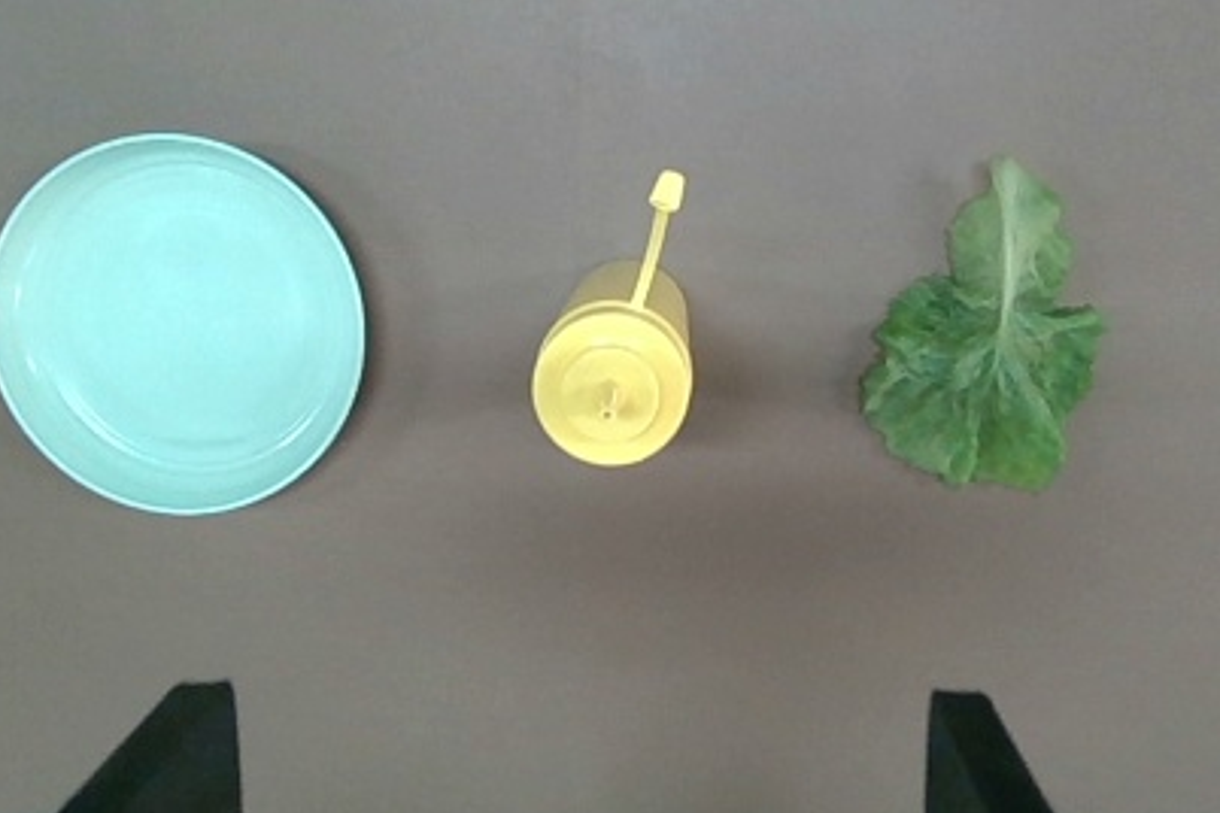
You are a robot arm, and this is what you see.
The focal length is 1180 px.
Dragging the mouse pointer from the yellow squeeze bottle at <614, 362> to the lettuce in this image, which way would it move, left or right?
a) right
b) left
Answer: a)
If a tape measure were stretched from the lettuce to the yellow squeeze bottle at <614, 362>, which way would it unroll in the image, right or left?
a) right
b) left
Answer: b)
